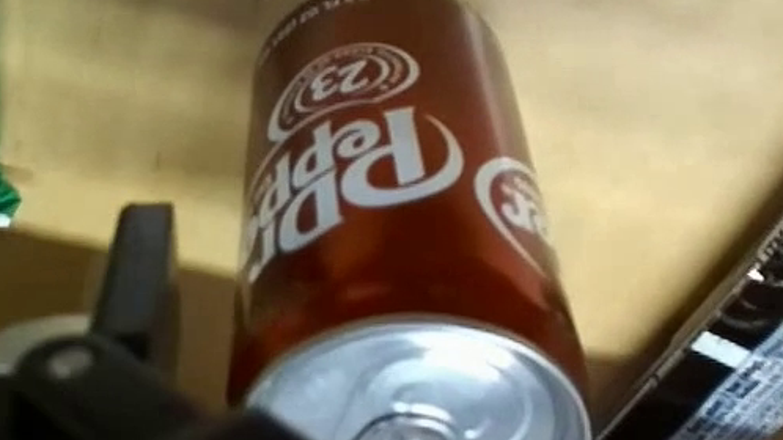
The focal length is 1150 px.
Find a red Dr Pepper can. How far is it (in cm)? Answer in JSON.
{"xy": [403, 344], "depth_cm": 15.7}
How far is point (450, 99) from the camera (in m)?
0.202
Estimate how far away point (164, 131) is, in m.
0.269
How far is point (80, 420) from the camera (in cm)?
10.3
